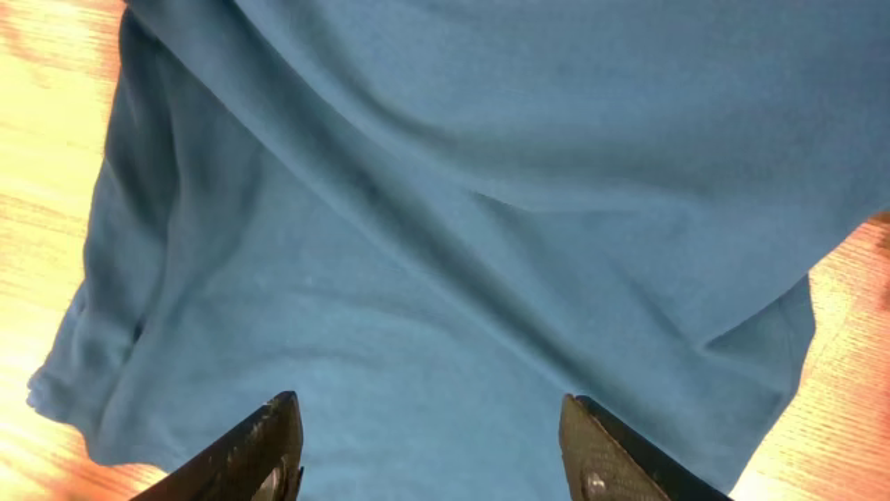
Determine whether the gripper is lined up with the blue cloth @ <462, 209> to a tolerance of 1 centimeter. Answer yes or no.
Answer: No.
How far forward is the blue cloth @ <462, 209>, measured from the fingertips along where the gripper points in cm? No need to be exact.
Answer: 20
